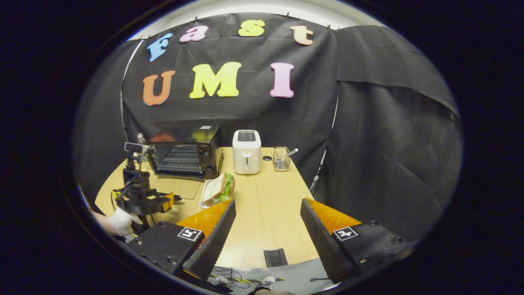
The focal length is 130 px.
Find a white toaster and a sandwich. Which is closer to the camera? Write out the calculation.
White toaster: at (246, 138), depth ≈ 60.8 cm
Sandwich: at (221, 187), depth ≈ 42.2 cm
Depths: 42.2 < 60.8
Answer: sandwich
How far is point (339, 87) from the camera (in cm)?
76.8
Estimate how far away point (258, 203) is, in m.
0.446
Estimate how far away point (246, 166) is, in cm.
57.9
